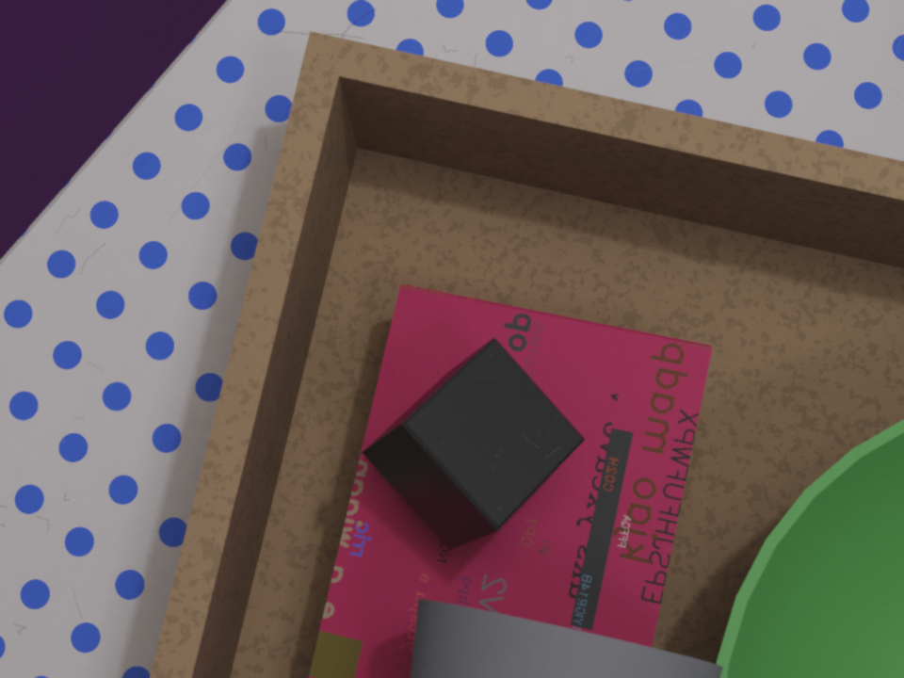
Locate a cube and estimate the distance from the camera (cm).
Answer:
[474, 446], 32.1 cm

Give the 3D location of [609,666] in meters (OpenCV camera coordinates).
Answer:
(0.034, 0.071, 0.281)

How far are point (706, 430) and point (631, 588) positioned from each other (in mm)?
75

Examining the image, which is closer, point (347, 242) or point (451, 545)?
point (451, 545)

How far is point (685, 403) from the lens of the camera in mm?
360

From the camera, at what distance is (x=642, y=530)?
1.168 feet

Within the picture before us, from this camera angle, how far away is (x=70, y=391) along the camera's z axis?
414mm

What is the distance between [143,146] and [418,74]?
0.119 metres

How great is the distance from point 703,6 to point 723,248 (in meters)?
0.082

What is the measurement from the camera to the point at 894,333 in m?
0.414

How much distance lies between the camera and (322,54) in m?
0.350

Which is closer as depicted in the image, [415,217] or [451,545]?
[451,545]

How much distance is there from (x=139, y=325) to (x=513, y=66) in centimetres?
14.8

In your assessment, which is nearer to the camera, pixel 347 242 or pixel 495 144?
pixel 495 144

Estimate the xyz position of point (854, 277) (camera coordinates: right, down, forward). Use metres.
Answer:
(0.129, -0.020, 0.416)

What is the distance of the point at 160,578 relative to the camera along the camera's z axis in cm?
40.7

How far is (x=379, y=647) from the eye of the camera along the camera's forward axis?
1.187 ft

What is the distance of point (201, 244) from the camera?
42.0 centimetres
